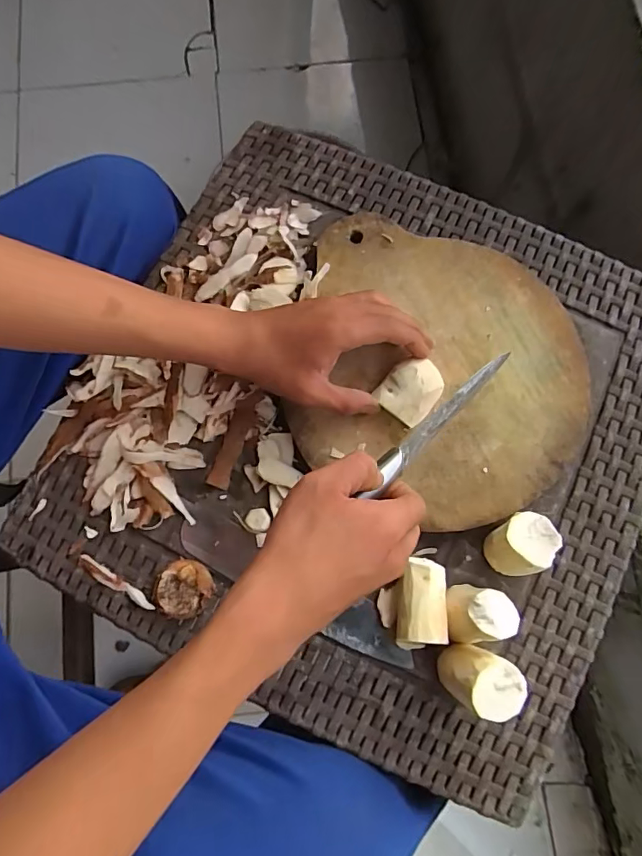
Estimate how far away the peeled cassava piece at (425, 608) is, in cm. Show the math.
Edges: (417, 557), (422, 647)
Actual size: about 6.4 cm
Apparent size = sqrt((422 - 417)^2 + (647 - 557)^2) = 90 px
Focal length: about 490 px
Distance from the camera = focal length * actual size / apparent size = 490 * 6.4 / 90 = 34.8 cm
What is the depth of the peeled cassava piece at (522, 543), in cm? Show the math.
Edges: (483, 545), (562, 544)
Actual size: about 5.6 cm
Apparent size = sqrt((562 - 483)^2 + (545 - 544)^2) = 79 px
Distance from the camera = focal length * actual size / apparent size = 490 * 5.6 / 79 = 34.7 cm
